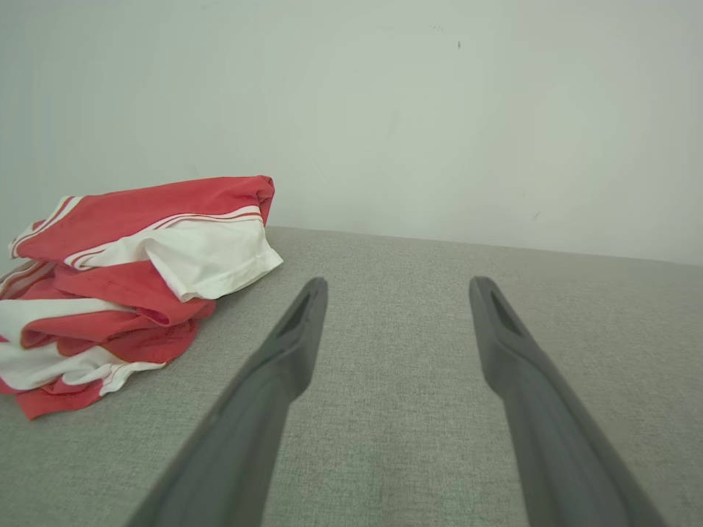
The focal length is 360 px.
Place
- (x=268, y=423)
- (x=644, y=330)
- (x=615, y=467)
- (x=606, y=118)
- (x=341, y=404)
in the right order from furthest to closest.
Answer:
(x=606, y=118) → (x=644, y=330) → (x=341, y=404) → (x=268, y=423) → (x=615, y=467)

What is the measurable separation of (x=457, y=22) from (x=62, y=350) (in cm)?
58.4

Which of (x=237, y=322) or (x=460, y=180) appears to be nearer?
(x=237, y=322)

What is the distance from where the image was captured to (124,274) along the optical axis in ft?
0.859

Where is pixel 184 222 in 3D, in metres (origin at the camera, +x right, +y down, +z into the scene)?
(-0.141, -0.034, 0.319)

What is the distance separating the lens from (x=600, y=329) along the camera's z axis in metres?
0.290

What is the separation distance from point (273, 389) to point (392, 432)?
0.523ft

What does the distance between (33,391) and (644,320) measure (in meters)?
0.488

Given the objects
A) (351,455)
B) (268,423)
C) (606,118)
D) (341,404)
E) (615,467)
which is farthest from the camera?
(606,118)

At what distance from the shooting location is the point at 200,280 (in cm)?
28.5

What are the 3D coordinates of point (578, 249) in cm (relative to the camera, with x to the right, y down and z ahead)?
(42.6, -2.8, 61.6)

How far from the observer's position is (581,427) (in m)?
0.055

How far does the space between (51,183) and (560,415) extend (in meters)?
0.824

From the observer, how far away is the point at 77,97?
0.588 m

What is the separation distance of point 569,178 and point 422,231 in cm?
26.8

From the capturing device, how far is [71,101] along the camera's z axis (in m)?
0.592

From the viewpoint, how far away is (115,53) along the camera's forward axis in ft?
1.831

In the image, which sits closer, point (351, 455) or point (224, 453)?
point (224, 453)

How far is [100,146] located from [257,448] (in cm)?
71.0

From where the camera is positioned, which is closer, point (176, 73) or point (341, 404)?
point (341, 404)

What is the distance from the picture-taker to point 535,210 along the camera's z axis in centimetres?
59.5

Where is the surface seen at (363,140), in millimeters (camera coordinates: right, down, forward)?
(21, -198, 577)

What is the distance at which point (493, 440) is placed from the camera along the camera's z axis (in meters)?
0.202
